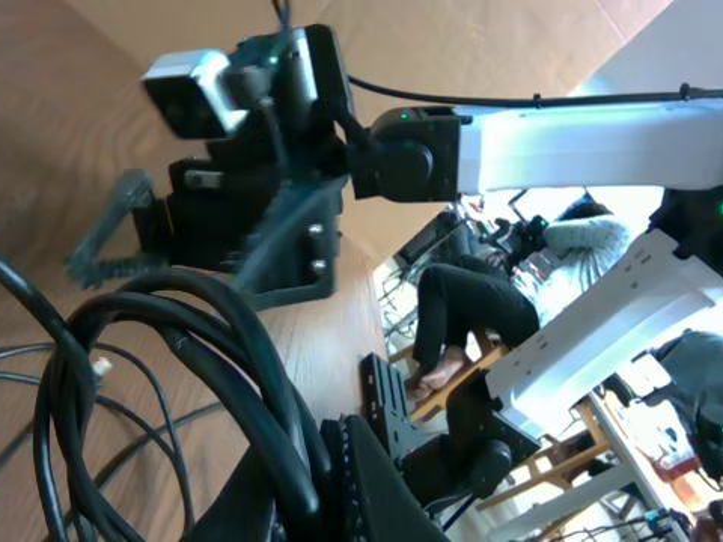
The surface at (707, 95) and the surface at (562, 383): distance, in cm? About 23.1cm.
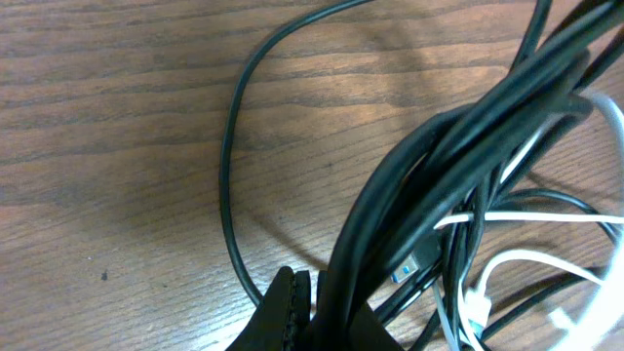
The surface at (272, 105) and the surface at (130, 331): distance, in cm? About 12.5cm.
